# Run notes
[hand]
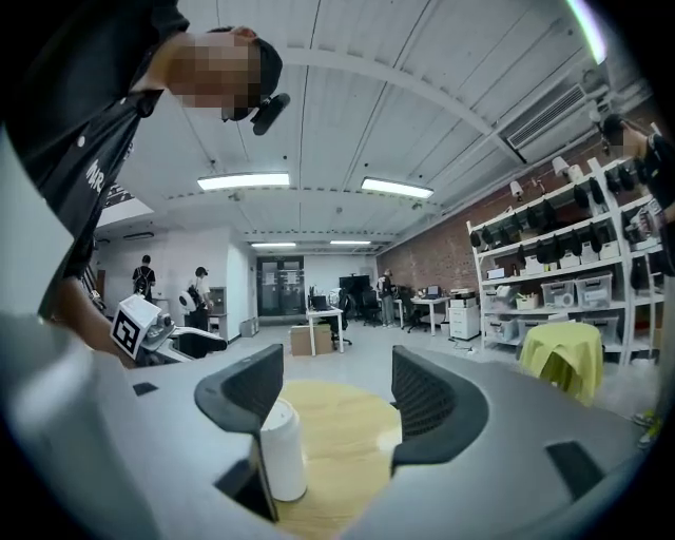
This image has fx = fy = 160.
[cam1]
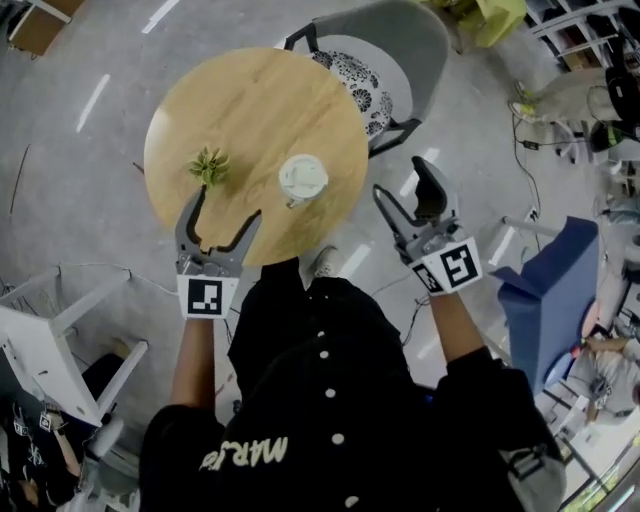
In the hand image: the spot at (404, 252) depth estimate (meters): 4.80
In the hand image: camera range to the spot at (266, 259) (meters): 5.59
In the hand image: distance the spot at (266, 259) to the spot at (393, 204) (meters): 4.62
